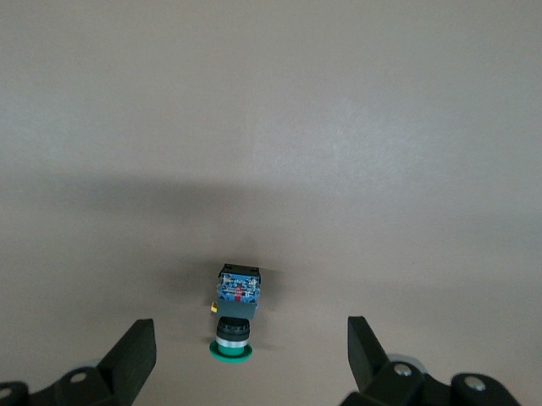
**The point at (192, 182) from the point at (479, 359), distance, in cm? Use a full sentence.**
The distance from the point at (192, 182) to the point at (479, 359) is 31.5 cm.

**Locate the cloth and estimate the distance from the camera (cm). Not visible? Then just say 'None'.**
None

